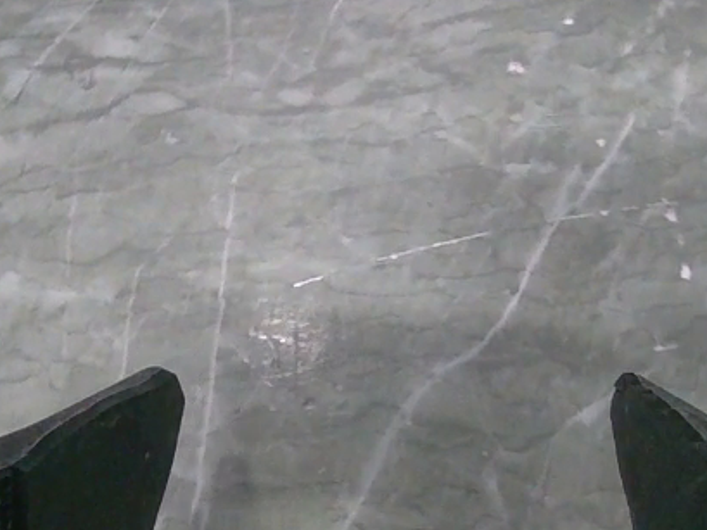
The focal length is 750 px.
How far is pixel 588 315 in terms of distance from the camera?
178 millimetres

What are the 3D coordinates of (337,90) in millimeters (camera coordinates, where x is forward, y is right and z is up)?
(213, -4, 49)

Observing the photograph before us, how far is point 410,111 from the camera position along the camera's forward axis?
8.17 inches

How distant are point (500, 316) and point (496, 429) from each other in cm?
2.8

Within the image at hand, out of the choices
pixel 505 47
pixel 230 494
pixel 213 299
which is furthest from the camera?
pixel 505 47

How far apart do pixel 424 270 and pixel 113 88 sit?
106 millimetres

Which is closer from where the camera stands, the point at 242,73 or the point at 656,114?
the point at 656,114

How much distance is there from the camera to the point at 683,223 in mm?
185

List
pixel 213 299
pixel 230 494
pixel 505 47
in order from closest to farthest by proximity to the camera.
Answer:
1. pixel 230 494
2. pixel 213 299
3. pixel 505 47

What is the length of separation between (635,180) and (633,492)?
92mm

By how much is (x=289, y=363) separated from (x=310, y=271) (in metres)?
0.02

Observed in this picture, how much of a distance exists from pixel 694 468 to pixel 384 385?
0.288 feet

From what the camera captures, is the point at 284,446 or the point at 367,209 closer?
the point at 284,446

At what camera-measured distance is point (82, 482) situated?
0.358ft

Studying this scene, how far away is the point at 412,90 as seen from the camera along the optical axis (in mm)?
210

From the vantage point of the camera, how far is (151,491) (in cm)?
13.6

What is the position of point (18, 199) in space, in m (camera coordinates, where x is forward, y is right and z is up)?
(0.211, -0.090, 0.017)

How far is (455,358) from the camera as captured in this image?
17.8 cm

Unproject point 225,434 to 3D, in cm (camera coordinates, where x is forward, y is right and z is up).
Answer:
(17.7, -3.0, -4.0)

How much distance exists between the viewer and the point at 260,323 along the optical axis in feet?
0.61

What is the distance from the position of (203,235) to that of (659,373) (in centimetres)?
12.0

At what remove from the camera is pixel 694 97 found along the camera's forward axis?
0.20 m
